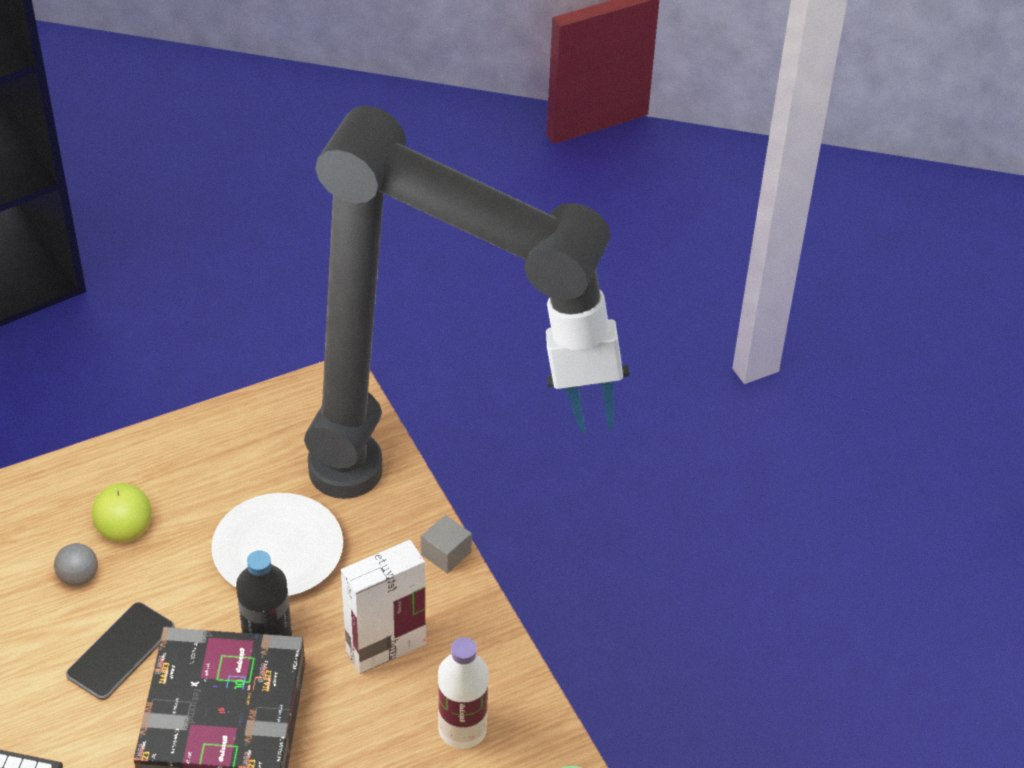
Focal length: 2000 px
Give me the direct distance from the box located at [384, 606] to the plate located at [283, 534]. Report lengths in meters. Roughly is fine.
Answer: 0.3 m.
How far would I have to move to get from the spot at pixel [584, 392] to the block located at [446, 544] in a straight line in meters? Roughly is fine.
Answer: 1.3 m.
Estimate how far from the lens the spot at pixel [584, 392] is. Report lengths in meters. Roughly is fine.
Answer: 4.0 m.
